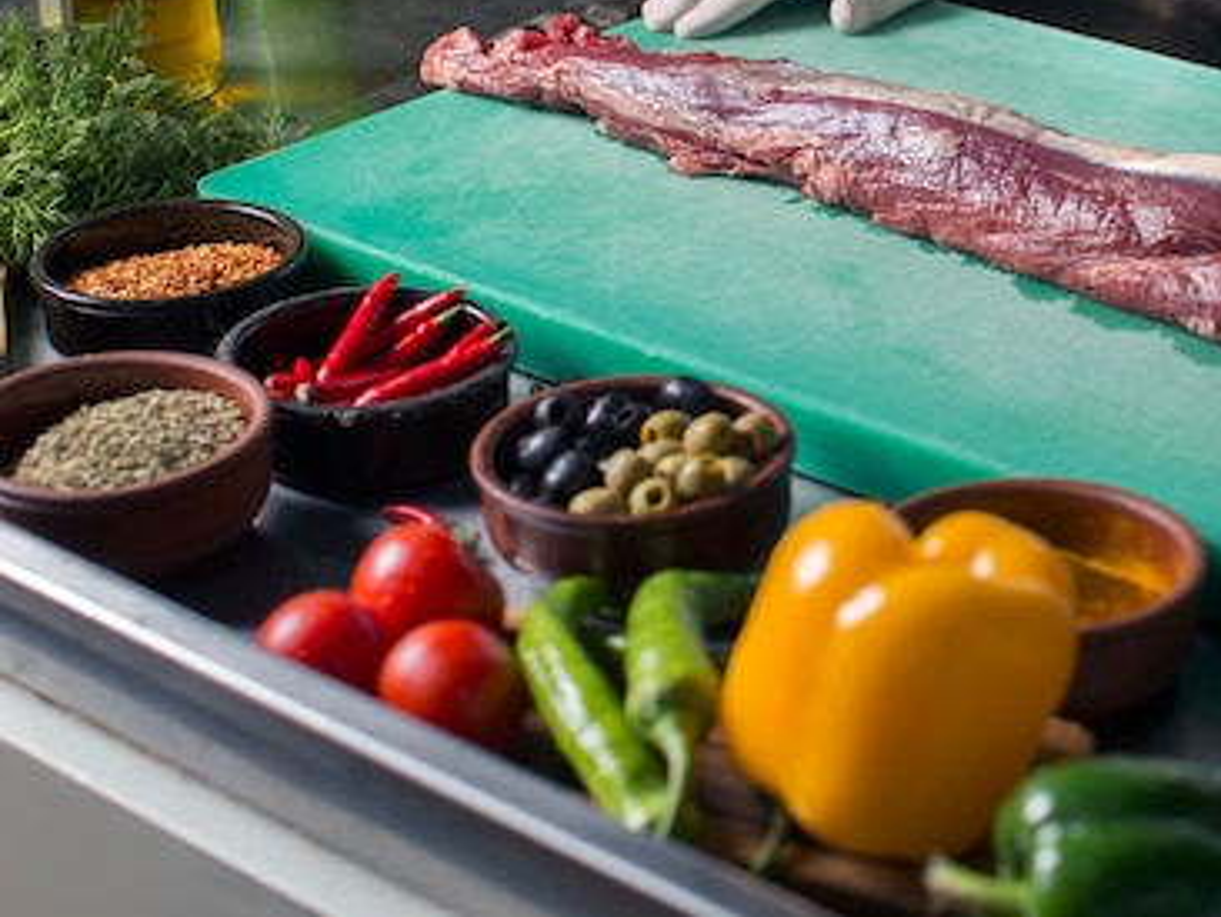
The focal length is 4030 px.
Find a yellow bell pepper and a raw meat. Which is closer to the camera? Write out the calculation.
Yellow bell pepper: pixel (899, 675), depth ≈ 125.9 cm
Raw meat: pixel (1122, 218), depth ≈ 160.5 cm
Compare the depths: 125.9 < 160.5
Answer: yellow bell pepper
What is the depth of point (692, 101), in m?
1.719
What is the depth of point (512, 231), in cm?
164.8
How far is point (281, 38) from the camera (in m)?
1.927
